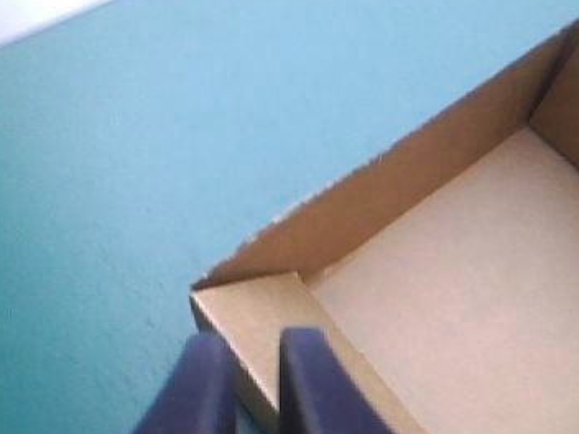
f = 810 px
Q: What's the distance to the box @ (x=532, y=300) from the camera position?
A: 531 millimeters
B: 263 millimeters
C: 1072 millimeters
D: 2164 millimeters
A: A
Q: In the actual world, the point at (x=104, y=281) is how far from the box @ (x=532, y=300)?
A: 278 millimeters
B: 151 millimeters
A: A
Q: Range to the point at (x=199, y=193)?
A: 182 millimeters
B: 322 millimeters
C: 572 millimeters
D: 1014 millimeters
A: C
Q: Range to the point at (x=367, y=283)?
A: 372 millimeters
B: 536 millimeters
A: B
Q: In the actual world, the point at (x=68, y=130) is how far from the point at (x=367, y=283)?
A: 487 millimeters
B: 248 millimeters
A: B
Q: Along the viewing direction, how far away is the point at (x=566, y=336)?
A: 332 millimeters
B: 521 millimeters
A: B
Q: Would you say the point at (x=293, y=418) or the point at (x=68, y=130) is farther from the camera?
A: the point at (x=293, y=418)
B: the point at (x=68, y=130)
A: B
